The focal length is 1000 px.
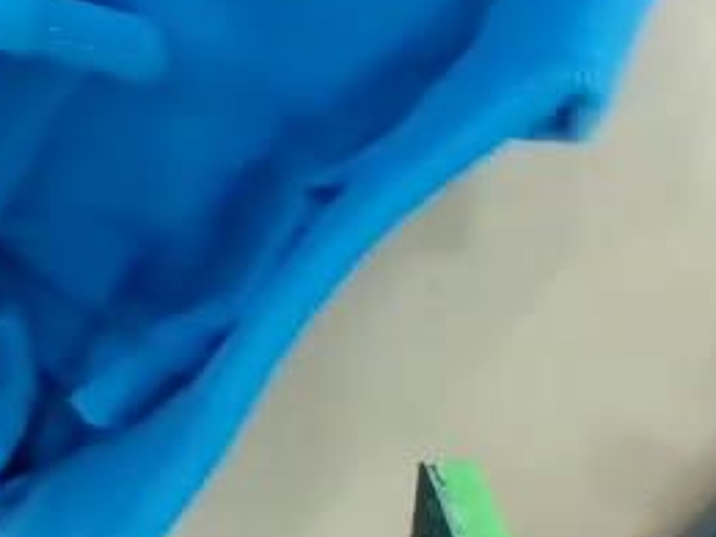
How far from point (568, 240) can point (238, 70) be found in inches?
4.09

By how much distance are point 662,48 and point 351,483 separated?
0.132 metres

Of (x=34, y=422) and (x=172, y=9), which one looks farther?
(x=34, y=422)

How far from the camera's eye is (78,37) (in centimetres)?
14.6

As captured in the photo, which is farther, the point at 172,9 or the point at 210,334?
the point at 210,334

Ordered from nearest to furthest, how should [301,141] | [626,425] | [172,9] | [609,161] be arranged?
[172,9], [301,141], [609,161], [626,425]

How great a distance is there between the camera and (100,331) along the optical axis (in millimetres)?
191

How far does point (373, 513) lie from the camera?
26.1 cm

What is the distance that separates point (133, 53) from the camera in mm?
152

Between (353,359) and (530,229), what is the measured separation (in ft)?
0.169

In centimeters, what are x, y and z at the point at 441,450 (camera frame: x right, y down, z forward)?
(2.2, 4.7, 25.7)

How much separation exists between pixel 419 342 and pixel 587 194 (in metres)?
0.053

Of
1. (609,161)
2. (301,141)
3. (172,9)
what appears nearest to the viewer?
(172,9)

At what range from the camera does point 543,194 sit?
23.0 cm

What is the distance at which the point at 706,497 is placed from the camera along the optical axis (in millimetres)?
290

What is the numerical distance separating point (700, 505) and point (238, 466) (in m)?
0.145

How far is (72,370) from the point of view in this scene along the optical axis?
0.192 meters

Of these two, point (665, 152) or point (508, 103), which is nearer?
point (508, 103)

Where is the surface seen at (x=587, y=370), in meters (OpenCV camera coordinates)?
(0.060, 0.026, 0.256)

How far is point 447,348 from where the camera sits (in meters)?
0.243

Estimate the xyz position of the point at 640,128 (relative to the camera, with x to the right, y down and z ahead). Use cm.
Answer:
(6.7, -3.2, 22.9)

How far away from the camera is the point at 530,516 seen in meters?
0.275

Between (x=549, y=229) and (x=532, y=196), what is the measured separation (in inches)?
0.40
